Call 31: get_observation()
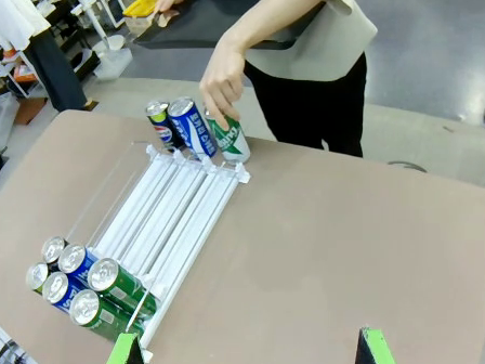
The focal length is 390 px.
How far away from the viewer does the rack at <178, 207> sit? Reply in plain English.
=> Approximately 73.5cm.
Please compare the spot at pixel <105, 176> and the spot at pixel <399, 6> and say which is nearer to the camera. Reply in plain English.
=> Looks like the spot at pixel <105, 176>.
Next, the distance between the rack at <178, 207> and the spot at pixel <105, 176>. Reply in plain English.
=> They're about 24.0cm apart.
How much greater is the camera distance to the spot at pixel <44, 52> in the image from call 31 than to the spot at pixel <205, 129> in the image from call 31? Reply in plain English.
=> Roughly 150.8cm farther from the camera.
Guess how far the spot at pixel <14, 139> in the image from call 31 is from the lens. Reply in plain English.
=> 286.5cm.
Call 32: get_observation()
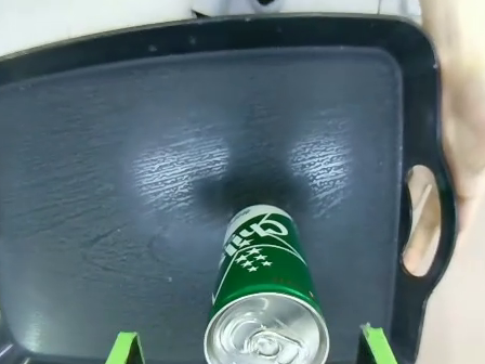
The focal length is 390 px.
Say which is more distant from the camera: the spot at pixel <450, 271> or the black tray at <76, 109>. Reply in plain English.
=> The spot at pixel <450, 271>, I'd say.
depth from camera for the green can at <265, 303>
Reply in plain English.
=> 17.5cm, roughly.
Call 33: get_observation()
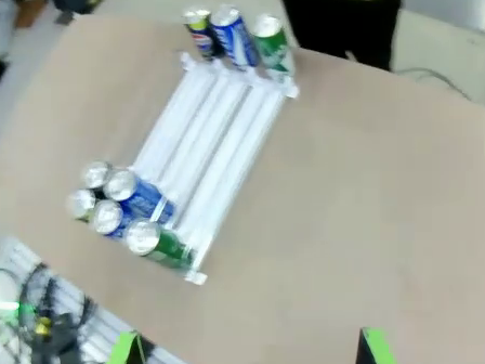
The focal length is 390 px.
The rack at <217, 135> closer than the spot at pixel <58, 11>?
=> yes
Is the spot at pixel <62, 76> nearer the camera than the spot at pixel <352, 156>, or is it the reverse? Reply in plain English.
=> The spot at pixel <352, 156> is closest.
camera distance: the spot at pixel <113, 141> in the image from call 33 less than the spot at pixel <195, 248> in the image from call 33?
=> no
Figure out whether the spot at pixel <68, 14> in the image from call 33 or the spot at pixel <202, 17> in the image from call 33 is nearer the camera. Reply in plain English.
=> The spot at pixel <202, 17> in the image from call 33 is closest.
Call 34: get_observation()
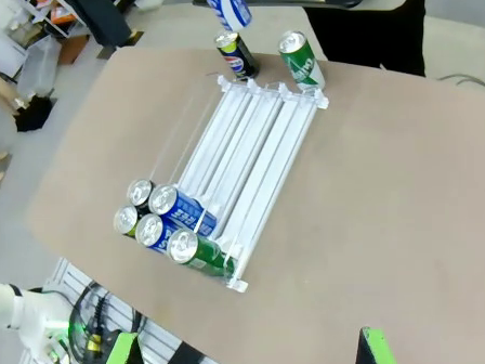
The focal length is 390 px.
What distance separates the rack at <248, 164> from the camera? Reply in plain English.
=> Roughly 72.7cm from the viewpoint.
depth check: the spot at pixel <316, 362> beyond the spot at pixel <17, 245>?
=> no
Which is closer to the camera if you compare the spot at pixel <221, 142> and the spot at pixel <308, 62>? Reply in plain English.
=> The closer one is the spot at pixel <308, 62>.
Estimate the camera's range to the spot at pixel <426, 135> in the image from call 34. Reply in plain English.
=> It's 60.5cm away.
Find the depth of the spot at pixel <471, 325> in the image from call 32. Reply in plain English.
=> 49.6cm.
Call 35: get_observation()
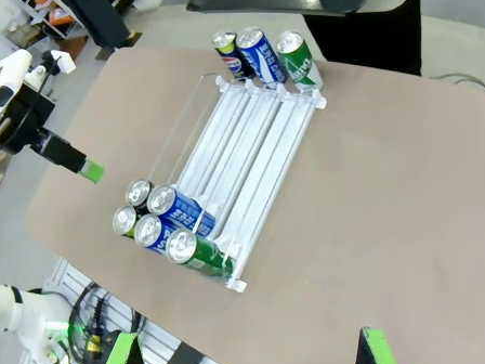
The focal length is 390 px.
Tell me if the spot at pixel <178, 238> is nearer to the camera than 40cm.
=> no
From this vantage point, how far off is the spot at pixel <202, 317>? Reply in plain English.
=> It's roughly 65.1cm from the lens.
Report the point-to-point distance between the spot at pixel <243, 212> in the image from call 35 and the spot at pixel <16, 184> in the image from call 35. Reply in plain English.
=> About 268.3cm.
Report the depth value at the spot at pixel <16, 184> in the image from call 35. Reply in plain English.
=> 271.9cm, roughly.
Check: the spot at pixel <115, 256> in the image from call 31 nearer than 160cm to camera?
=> yes
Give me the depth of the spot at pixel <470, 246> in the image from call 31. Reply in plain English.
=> The spot at pixel <470, 246> in the image from call 31 sits about 53.2cm away.
